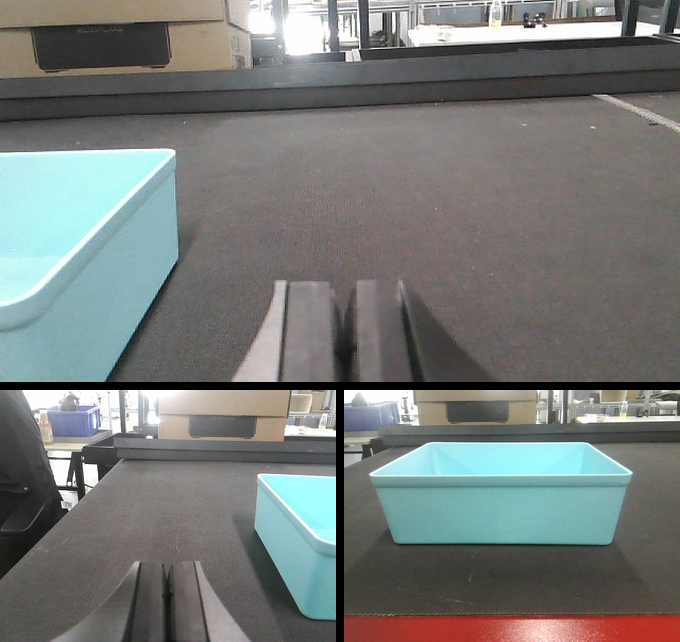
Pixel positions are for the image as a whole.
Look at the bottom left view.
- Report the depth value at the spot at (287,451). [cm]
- Estimated at 93.8 centimetres.
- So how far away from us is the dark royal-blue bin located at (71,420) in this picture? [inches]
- It's roughly 59.1 inches from the lens.
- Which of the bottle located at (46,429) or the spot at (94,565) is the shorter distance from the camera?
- The spot at (94,565) is nearer.
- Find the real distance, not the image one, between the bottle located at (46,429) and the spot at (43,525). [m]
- Around 0.722 metres, point to point.
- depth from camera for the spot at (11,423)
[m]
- Looks like 0.826 metres.
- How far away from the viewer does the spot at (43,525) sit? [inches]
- It's about 35.8 inches away.
